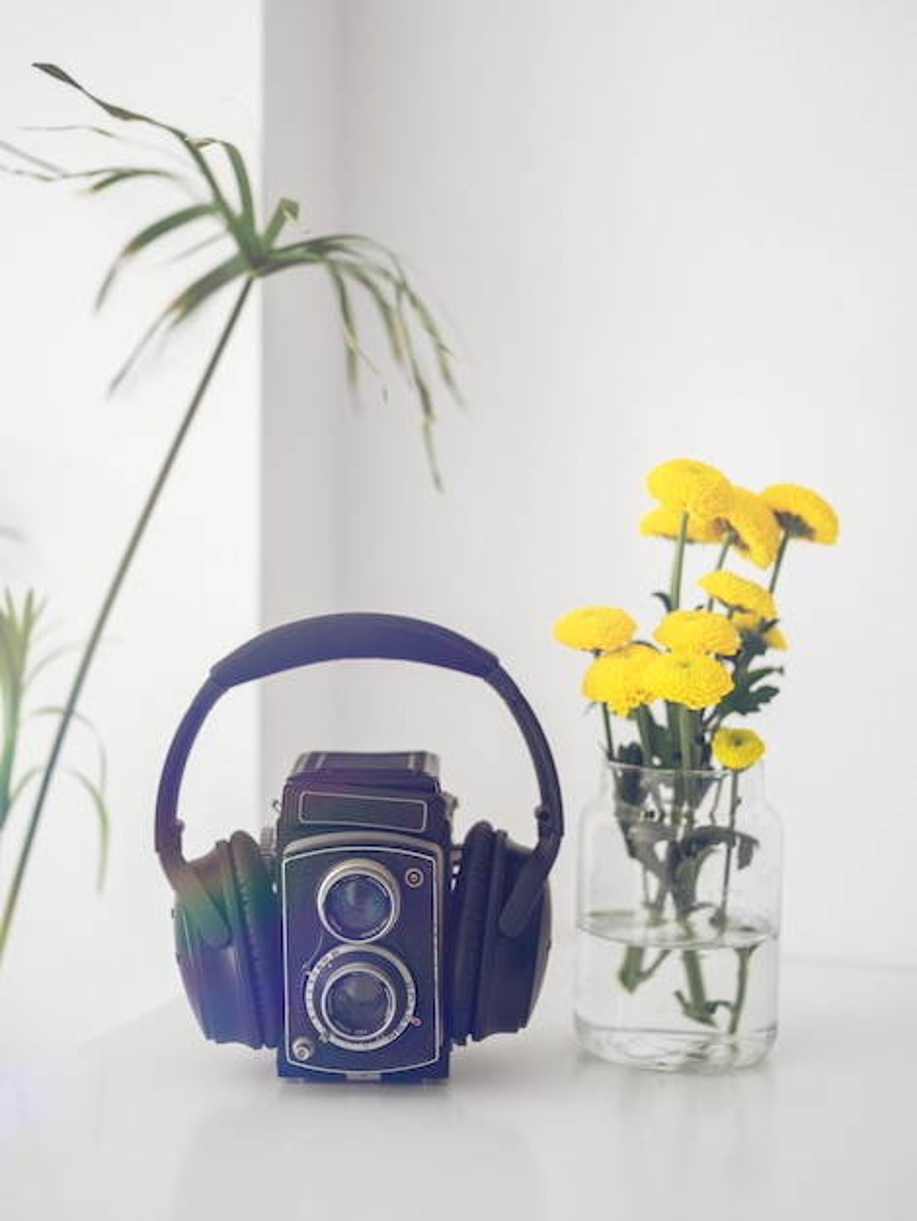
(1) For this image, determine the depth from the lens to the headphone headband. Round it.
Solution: 103 cm
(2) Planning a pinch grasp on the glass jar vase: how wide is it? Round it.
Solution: 9 cm
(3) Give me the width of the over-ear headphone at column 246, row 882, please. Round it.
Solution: 17 cm
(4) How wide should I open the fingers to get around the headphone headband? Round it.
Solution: 16 cm
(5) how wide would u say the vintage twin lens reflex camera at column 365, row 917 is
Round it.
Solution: 7 cm
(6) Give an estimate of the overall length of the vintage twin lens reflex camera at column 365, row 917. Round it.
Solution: 14 cm
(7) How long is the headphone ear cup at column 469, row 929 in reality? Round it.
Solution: 10 cm
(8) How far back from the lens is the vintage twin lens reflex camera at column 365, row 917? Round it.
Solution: 102 cm
